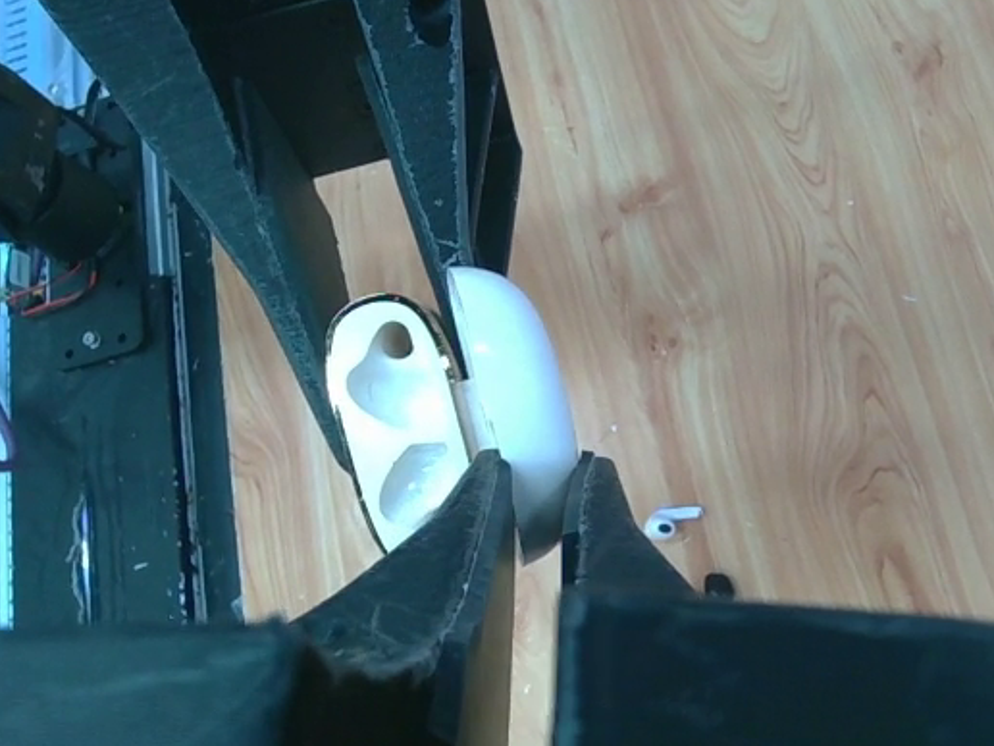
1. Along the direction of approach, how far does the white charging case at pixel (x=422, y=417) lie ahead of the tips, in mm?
8 millimetres
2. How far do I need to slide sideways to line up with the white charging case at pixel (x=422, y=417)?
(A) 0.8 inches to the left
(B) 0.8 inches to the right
A
